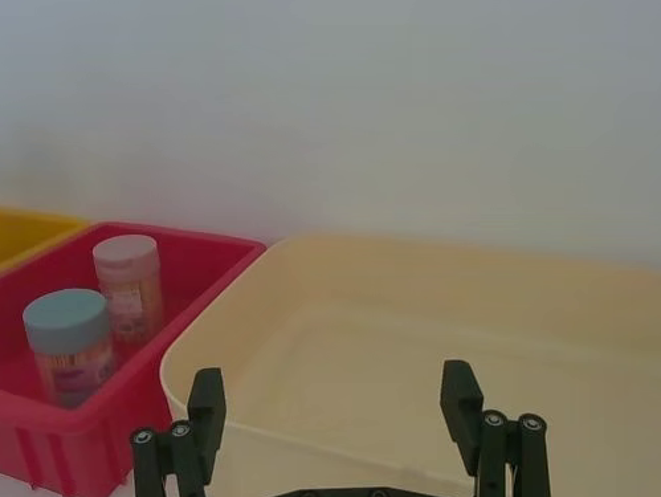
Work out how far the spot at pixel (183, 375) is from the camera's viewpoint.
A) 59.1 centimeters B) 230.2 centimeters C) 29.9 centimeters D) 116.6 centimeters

C)

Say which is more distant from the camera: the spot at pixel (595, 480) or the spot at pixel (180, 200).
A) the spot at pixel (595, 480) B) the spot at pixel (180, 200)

B)

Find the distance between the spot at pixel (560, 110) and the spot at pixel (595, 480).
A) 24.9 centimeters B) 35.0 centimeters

A)

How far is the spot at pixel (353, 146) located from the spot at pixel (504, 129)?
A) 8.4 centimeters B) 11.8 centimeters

B)

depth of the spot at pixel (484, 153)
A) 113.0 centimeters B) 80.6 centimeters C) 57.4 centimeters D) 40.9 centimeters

D)

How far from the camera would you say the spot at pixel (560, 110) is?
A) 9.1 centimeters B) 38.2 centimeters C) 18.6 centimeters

B)

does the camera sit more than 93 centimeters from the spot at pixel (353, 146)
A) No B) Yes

A)

